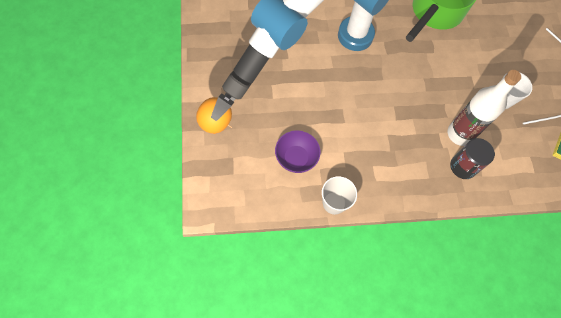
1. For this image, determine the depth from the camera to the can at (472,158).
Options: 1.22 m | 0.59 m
1.22 m
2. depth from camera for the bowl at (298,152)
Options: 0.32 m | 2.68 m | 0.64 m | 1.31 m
1.31 m
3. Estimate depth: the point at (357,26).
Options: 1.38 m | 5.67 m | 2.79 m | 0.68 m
1.38 m
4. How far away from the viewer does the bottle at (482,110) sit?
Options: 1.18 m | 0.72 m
1.18 m
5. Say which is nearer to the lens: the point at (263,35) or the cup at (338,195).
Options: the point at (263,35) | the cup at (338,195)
the point at (263,35)
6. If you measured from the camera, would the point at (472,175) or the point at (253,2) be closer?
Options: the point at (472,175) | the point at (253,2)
the point at (472,175)
